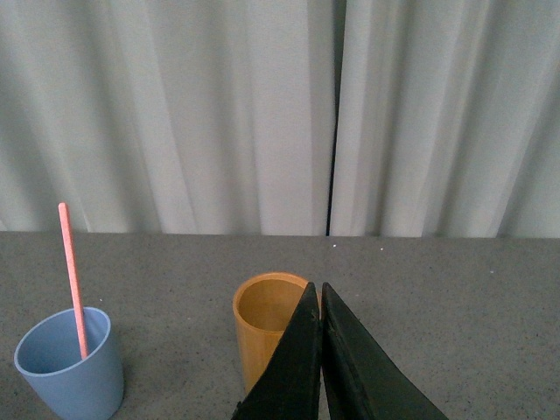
How far does the surface at [491, 53] lie from the point of view of this shot? Use centimetres. A rough figure will do. Tell me briefly.

It's roughly 50 centimeters from the lens.

How much is the distance from the surface at [423, 147] to the surface at [406, 390]? Use centimetres. A rough figure will do. Tell me briefly.

approx 54 centimeters

From the camera, how far is the surface at [423, 147]? Use centimetres. A rough figure will do. Tell me briefly.

Close to 54 centimeters.

how far is it the surface at [479, 152] to the surface at [491, 53]
Use centimetres. A rough figure will do. Tell me briefly.

The distance is about 15 centimeters.

Which has the lower depth value, the surface at [1, 69] or the surface at [406, 390]? Tell me briefly.

The surface at [406, 390] is closer.

What's the straight distance from the surface at [1, 69] over to the surface at [344, 108]? Use centimetres. A rough figure will do. Tell me briefly.

Looks like 53 centimeters.

Where along the depth axis is the surface at [344, 108], counting from the camera? Use centimetres. A rough figure will do. Tell me briefly.

Approximately 52 centimeters.

